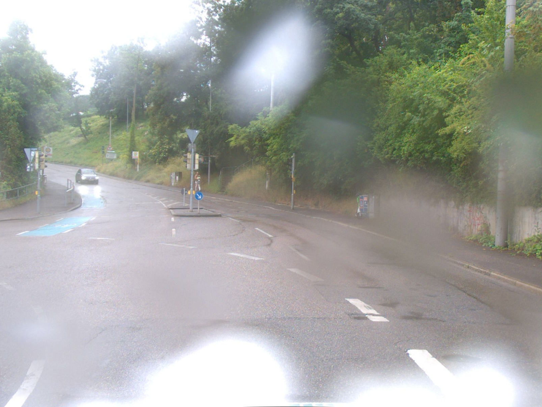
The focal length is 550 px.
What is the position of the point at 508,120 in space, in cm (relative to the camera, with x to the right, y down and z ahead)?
(592, -196, 1347)

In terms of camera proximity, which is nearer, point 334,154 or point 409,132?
point 409,132

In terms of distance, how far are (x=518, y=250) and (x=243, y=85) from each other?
42434 millimetres

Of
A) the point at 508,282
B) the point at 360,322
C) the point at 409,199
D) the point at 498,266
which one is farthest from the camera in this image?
the point at 409,199

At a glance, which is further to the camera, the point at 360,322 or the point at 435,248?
the point at 435,248

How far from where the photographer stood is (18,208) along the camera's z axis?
32097 millimetres

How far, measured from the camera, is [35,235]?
18.9 metres

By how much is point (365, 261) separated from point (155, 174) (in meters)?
54.7

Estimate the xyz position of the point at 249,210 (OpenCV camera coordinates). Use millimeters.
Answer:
(-1294, 377, 33627)

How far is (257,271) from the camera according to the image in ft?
35.3

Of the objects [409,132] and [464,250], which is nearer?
[464,250]

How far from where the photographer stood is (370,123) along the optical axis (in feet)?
72.9

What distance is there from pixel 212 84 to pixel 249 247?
38.8 metres

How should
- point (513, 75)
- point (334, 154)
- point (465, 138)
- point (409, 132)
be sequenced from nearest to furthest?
point (513, 75)
point (465, 138)
point (409, 132)
point (334, 154)

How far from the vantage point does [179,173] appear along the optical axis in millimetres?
58348

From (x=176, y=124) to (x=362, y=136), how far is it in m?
34.4

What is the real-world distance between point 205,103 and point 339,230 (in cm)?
4132

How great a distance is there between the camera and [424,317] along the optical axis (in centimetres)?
741

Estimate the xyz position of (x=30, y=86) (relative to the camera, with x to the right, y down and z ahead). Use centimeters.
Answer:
(-1581, -732, 3641)

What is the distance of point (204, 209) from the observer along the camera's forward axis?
32352mm

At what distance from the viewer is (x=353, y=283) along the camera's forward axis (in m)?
9.89

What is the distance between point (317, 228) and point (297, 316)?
14.8 m

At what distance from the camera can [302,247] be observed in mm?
15724
